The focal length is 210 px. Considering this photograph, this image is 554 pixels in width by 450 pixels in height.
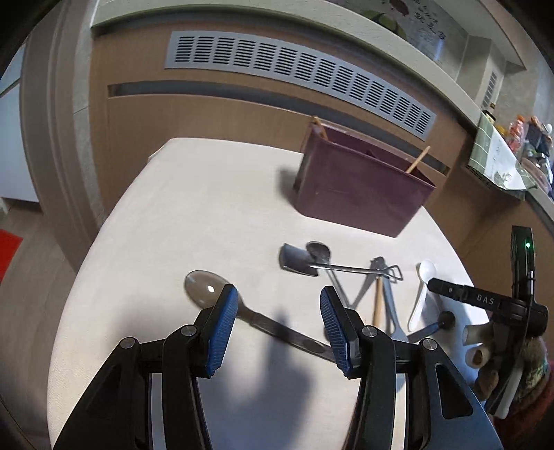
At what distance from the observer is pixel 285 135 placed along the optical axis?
1.297 feet

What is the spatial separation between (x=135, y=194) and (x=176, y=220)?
0.260 ft

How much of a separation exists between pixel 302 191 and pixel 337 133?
0.102m

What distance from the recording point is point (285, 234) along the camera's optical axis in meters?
0.242

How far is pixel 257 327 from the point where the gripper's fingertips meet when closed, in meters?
0.049

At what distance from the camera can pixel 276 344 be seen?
15.0 cm

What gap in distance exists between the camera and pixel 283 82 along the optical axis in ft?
1.040

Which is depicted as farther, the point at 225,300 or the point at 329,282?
the point at 329,282

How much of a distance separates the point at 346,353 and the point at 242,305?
113 millimetres

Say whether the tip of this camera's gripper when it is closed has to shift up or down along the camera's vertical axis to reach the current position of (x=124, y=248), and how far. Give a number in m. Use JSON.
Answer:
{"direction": "up", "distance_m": 0.020}

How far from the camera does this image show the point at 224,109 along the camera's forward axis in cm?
34.7

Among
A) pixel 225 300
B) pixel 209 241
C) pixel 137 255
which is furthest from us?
pixel 209 241

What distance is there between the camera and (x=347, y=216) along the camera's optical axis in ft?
0.899

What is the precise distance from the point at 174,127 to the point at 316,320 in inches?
16.51

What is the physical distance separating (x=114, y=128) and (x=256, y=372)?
20.36 inches

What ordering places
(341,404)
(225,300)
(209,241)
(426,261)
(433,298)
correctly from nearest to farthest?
1. (225,300)
2. (341,404)
3. (209,241)
4. (433,298)
5. (426,261)

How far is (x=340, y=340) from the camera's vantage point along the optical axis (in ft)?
0.244

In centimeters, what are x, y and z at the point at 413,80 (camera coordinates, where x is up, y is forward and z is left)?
(33.0, 29.5, -29.0)

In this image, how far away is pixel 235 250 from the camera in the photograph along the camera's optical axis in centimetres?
20.7

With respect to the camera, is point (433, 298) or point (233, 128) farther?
point (233, 128)

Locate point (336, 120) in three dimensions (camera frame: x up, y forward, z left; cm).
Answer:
(23.4, 38.2, -12.0)

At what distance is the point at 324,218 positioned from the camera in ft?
0.913

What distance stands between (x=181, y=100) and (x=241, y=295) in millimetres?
375

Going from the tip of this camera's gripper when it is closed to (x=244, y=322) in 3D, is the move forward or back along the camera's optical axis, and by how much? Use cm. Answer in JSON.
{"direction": "forward", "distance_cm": 2.6}

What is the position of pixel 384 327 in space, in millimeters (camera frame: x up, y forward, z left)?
(-93, 180, -107)

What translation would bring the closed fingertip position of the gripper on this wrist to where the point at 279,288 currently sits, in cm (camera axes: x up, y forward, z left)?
(-1.5, 5.8, -0.2)

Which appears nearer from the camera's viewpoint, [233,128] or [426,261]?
[426,261]
